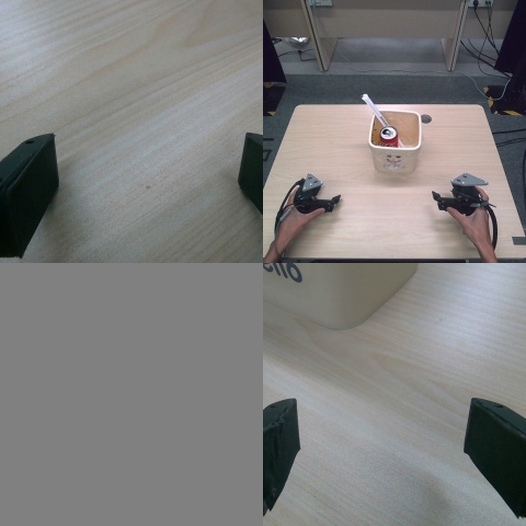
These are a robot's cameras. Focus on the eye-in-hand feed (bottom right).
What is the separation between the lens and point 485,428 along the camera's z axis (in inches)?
3.47

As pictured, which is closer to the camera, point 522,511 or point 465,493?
point 522,511

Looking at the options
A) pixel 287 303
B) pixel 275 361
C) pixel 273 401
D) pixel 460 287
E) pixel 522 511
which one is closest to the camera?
pixel 522 511

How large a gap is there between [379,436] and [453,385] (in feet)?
0.21

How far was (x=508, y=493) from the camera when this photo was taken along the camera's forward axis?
0.08m

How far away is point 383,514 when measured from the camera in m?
0.12

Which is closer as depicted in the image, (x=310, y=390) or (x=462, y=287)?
(x=310, y=390)

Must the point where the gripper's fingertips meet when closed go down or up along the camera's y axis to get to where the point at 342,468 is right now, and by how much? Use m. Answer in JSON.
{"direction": "down", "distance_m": 0.037}

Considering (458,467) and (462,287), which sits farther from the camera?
(462,287)

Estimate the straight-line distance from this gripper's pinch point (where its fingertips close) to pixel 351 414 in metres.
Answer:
0.05

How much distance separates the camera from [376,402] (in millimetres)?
162

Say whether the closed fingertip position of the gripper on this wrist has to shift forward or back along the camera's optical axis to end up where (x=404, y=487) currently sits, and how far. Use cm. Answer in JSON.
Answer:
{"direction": "forward", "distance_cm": 2.1}

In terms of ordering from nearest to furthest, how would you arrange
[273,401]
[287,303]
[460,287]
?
[273,401]
[287,303]
[460,287]

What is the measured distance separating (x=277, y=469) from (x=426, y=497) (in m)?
0.09

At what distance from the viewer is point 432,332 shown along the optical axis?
205 millimetres

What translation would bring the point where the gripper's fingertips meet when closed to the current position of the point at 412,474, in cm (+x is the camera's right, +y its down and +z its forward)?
(1.7, 3.9, 2.5)

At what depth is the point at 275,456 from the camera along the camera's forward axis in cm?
7.0

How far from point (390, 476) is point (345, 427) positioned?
41 mm

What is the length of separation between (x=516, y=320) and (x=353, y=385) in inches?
5.99

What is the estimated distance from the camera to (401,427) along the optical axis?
0.502 ft

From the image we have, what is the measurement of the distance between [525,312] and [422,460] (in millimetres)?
168

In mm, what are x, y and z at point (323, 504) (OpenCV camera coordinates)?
(-38, 59, 124)

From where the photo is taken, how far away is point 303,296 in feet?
0.60

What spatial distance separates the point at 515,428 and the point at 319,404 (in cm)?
11.9

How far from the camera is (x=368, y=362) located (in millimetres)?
182

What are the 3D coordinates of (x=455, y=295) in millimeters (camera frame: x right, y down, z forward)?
(57, -94, 236)

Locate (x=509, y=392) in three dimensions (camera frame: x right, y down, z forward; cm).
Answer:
(7.7, -0.1, 17.4)
